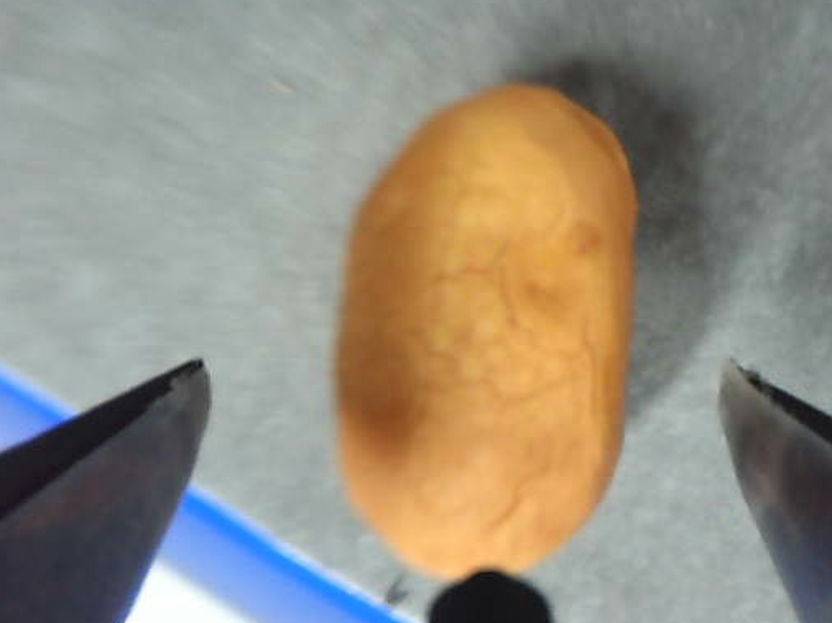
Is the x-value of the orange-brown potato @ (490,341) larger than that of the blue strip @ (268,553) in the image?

yes

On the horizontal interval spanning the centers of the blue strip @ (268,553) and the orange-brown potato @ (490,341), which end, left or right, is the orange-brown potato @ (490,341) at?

right

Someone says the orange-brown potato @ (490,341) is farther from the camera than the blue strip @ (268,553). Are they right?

no

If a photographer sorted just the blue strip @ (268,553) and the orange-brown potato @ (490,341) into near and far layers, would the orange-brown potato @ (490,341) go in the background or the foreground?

the foreground

